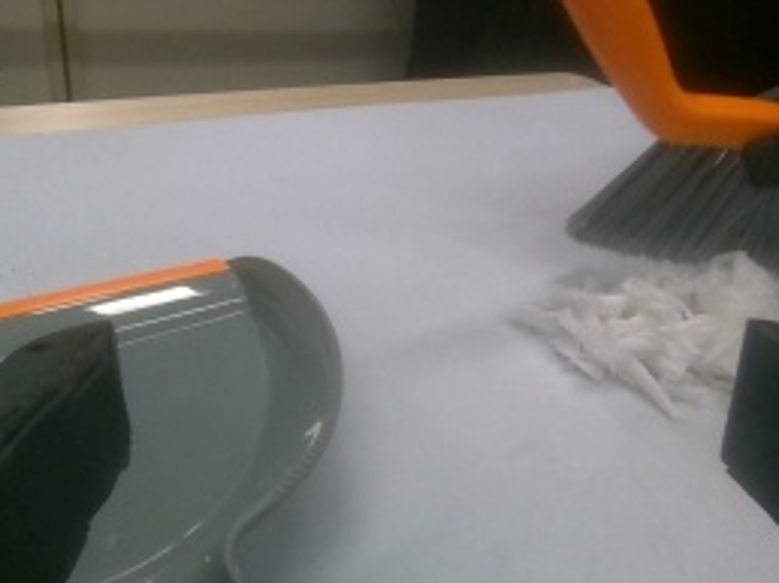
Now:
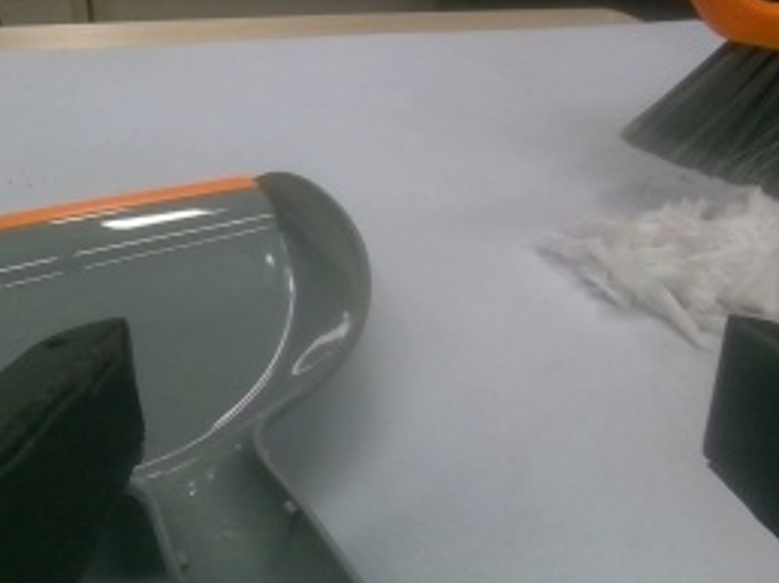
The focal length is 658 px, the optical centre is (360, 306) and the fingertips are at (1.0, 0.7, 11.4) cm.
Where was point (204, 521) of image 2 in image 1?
out of view
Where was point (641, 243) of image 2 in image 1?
[610, 315]
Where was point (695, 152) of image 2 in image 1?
[643, 242]
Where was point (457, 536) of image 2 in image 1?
out of view
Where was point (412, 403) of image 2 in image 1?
[388, 493]
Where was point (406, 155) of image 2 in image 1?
[374, 231]
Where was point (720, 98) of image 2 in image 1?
[662, 193]
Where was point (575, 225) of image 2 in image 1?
[544, 297]
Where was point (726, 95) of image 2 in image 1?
[668, 190]
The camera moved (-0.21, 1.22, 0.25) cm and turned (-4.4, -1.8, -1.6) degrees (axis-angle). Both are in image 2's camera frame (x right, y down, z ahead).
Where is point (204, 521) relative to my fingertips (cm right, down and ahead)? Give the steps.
Same point in image 1: out of view, so can't triangulate
Estimated depth: about 15.4 cm
Right of the camera = (x - centre x) * depth / focal length = (204 - 360) * 15.4 / 658 = -3.7 cm
Down from the camera = (y - centre y) * depth / focal length = (521 - 306) * 15.4 / 658 = 5.0 cm
From the fingertips = (right, down, depth) - fingertips = (-3.7, 5.0, 15.4) - (1.0, 0.7, 11.4) = (-4.7, 4.3, 4.0) cm
Would closing now pinch that exact spot? no
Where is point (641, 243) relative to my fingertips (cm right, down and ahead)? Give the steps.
Same point in image 1: (610, 315)
Lens distortion: small
With the camera's turn undone = (610, 315) rotated by (4.4, 1.8, 1.6) degrees = (635, 272)
Parallax in y = 272 - 243 = 29 px
Pixels from centre = 272 - 306 = -34 px
Depth = (focal length * move down - pixels from centre * move ahead) / parallax = (658 * 1.22 - (-34) * 0.25) / 29 = (802.76 - (-8.5)) / 29 = 811.26 / 29 = 28.0 cm
Right of the camera = (x - centre x) * depth / focal length = (641 - 360) * 28.0 / 658 = 12.0 cm
Down from the camera = (y - centre y) * depth / focal length = (243 - 306) * 28.0 / 658 = -2.7 cm
From the fingertips = (right, down, depth) - fingertips = (12.0, -2.7, 28.0) - (1.0, 0.7, 11.4) = (11.0, -3.4, 16.6) cm
Would closing now pinch that exact spot? no
